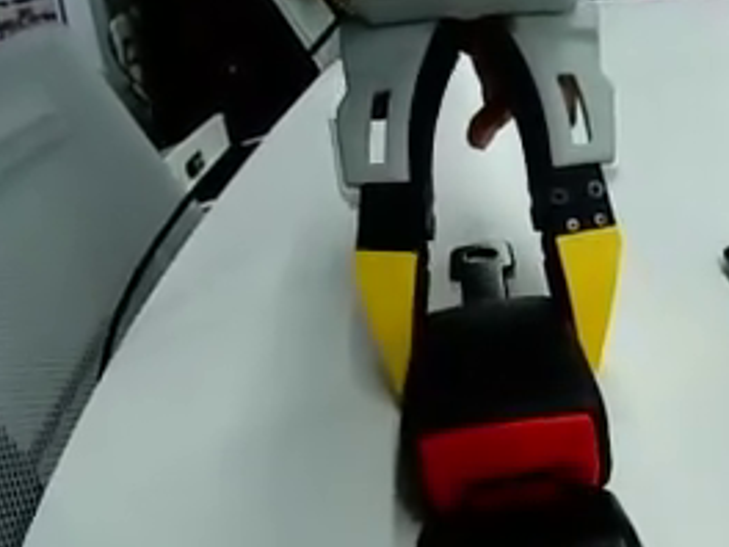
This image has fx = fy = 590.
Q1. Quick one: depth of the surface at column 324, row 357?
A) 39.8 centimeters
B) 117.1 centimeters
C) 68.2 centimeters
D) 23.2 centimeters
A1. D

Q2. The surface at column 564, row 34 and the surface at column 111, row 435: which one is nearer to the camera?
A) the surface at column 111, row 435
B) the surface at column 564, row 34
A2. B

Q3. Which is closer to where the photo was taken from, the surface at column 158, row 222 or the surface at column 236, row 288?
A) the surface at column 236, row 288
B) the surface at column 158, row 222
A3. A

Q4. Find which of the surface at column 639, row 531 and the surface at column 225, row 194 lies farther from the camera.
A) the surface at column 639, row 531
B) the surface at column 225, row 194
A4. B

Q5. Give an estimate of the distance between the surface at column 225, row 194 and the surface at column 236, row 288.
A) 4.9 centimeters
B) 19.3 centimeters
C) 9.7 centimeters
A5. B

